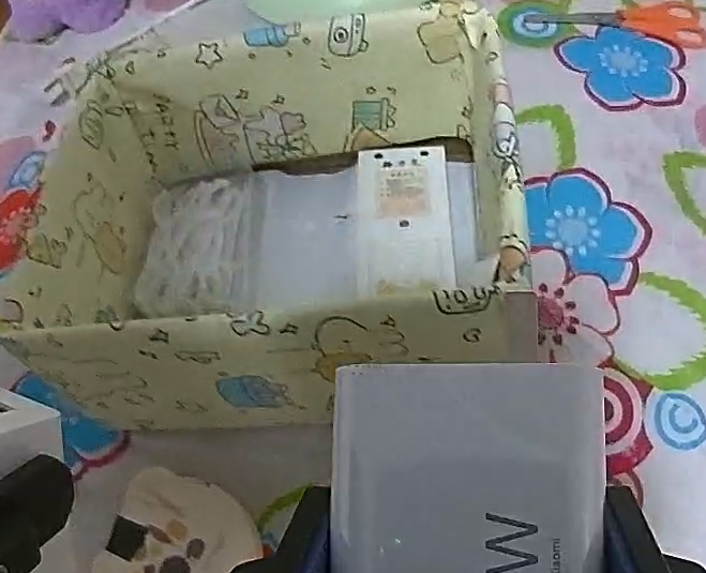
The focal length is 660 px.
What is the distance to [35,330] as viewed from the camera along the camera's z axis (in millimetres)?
227

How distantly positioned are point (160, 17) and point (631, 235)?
0.410 metres

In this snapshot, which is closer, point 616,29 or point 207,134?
point 207,134

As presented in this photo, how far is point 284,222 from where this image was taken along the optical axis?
34.9 centimetres

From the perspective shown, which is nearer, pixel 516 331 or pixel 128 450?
pixel 516 331

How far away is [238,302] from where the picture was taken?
1.030ft

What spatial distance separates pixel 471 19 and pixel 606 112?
0.430 ft

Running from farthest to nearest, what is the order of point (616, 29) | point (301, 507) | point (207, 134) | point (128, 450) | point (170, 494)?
1. point (616, 29)
2. point (207, 134)
3. point (128, 450)
4. point (170, 494)
5. point (301, 507)

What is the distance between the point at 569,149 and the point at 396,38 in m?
0.126

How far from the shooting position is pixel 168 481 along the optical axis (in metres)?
0.285

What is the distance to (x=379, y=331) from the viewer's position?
0.208 meters

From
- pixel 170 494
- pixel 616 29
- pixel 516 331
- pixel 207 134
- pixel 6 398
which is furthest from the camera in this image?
pixel 616 29

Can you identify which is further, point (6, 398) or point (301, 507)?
point (6, 398)

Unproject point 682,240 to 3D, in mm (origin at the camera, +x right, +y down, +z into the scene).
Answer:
(168, -26, 308)

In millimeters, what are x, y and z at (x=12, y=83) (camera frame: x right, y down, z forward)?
(-304, -179, 506)

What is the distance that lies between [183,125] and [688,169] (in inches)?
10.80

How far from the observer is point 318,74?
1.000 feet

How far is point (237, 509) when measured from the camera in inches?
10.69

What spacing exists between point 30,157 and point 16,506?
389 millimetres

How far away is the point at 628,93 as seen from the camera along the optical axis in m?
0.368

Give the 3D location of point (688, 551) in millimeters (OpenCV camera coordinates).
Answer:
(136, 110, 232)

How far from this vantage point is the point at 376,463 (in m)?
0.105
